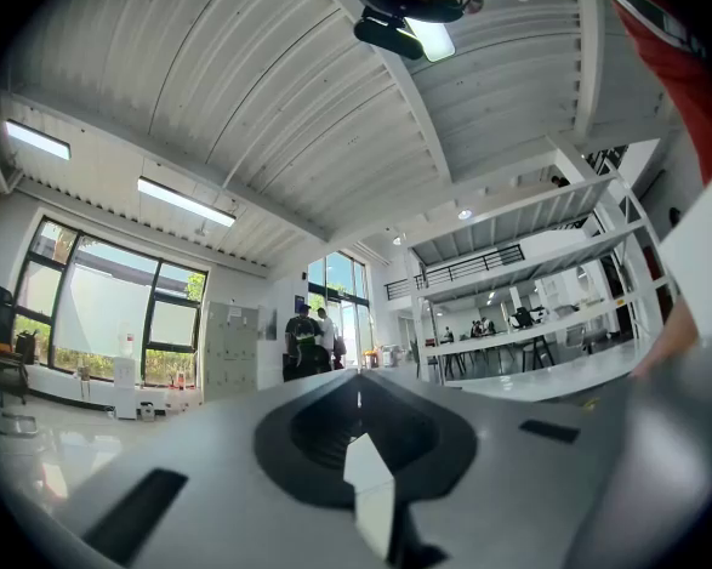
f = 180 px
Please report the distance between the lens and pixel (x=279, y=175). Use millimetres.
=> 1830 mm from the camera.
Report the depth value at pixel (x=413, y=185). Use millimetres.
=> Somewhere near 2125 mm.
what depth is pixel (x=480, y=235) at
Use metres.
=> About 1.399 m from the camera.
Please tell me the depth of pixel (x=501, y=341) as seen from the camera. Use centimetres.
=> About 99.5 cm.
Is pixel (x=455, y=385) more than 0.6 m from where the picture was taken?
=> yes
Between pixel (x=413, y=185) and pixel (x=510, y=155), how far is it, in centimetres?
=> 126.1 cm or so.
